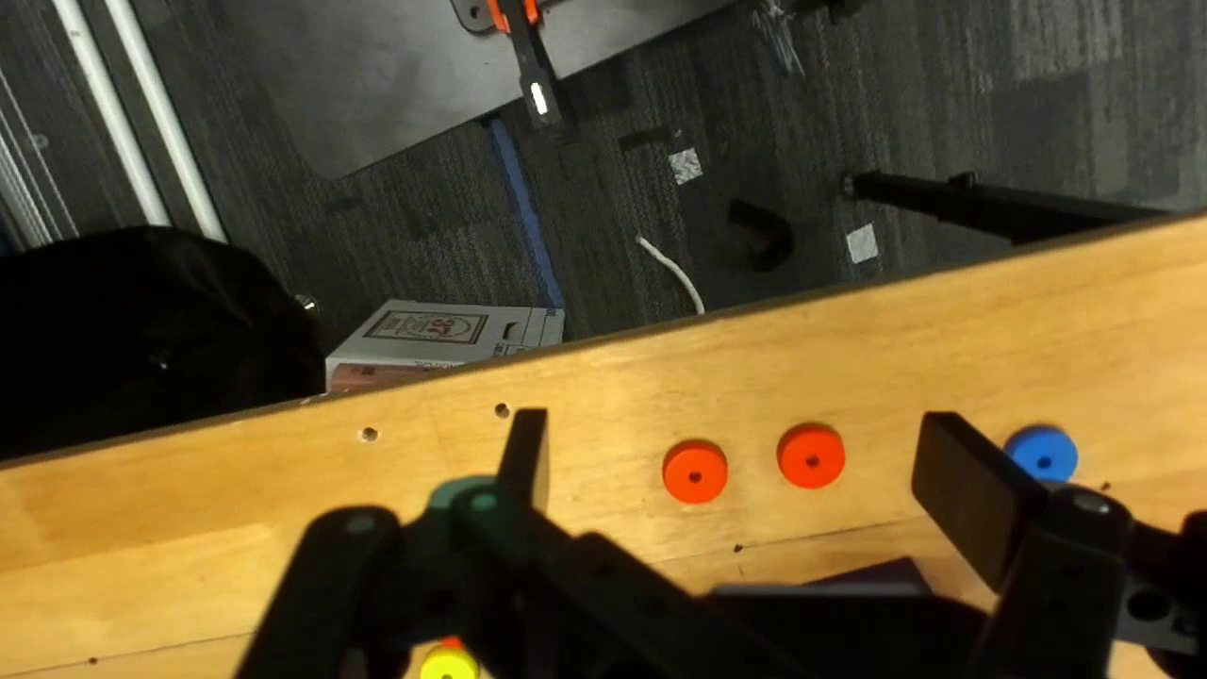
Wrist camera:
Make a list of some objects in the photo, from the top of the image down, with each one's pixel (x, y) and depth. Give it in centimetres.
1. white pole: [79, 33]; 120.9 cm
2. white pole: [131, 36]; 121.0 cm
3. gray metal plate: [355, 84]; 48.1 cm
4. black tripod: [1022, 217]; 71.2 cm
5. black bag: [128, 330]; 105.6 cm
6. white cardboard box: [401, 339]; 111.4 cm

